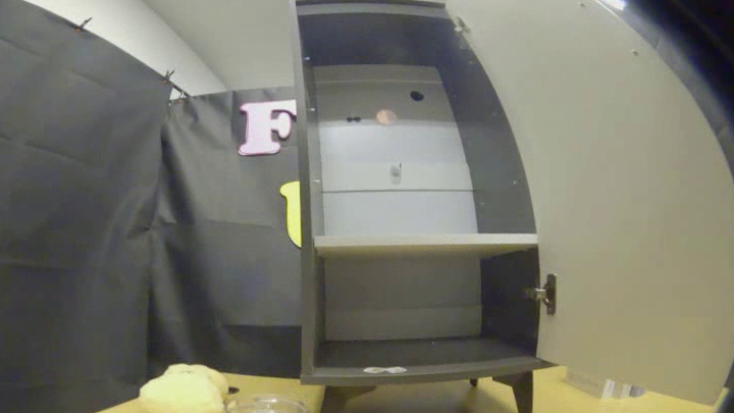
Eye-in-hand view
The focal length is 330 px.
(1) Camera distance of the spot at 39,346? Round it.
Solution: 0.26m.
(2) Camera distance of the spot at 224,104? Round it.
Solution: 0.79m.
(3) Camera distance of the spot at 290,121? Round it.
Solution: 0.79m.
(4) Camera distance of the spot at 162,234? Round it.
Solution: 0.57m.
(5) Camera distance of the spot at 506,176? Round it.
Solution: 0.35m.
